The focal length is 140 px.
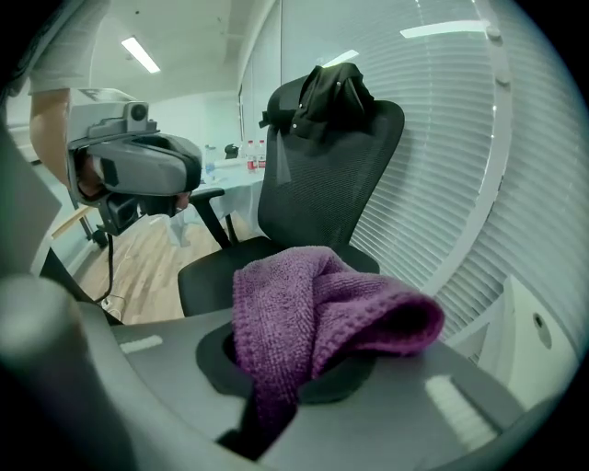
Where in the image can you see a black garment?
[327, 91]

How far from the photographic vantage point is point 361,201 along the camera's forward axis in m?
0.327

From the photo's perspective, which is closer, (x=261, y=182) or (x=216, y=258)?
(x=216, y=258)

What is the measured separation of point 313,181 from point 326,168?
0.058 metres

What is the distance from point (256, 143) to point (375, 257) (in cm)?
100.0

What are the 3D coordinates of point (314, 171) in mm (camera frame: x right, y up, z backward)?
(64, 191, -416)

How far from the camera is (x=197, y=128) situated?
109.68 inches

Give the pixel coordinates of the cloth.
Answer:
(322, 313)

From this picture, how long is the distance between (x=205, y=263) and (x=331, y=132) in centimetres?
66.1

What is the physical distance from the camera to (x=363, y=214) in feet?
1.508

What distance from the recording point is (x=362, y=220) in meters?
0.467

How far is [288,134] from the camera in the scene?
472 mm

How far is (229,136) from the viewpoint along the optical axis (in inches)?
124.77

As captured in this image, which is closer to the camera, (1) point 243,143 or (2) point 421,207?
(2) point 421,207

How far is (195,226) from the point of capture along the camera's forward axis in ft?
5.458

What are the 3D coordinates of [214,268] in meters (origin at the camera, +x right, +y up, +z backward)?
(-0.316, -0.145, -0.504)

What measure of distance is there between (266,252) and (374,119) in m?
0.614

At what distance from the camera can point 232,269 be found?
0.509 meters

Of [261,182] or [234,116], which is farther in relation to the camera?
[234,116]
